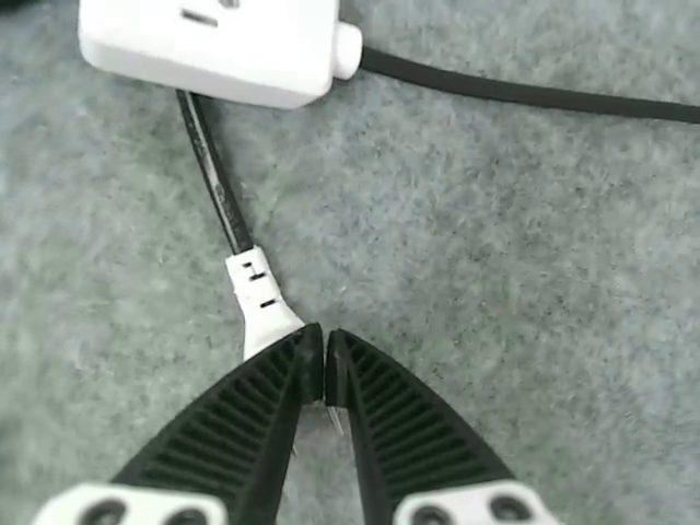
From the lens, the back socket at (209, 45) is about 0.10 metres away.
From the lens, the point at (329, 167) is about 0.13 metres away.
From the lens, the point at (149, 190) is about 0.12 metres away.
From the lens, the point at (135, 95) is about 0.12 metres away.
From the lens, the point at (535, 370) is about 0.15 metres away.
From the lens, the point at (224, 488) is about 0.08 metres away.
